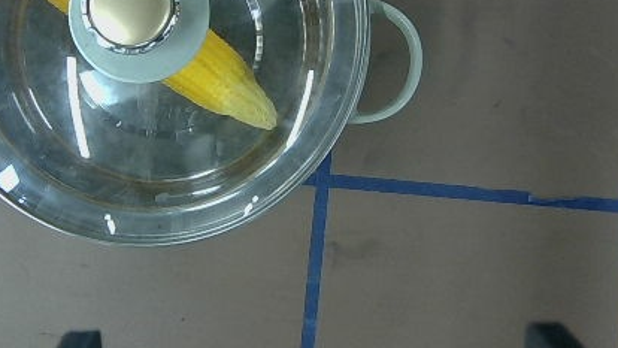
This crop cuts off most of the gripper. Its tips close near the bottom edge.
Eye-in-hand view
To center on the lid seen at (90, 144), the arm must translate left.
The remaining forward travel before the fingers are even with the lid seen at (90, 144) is 28.7 centimeters.
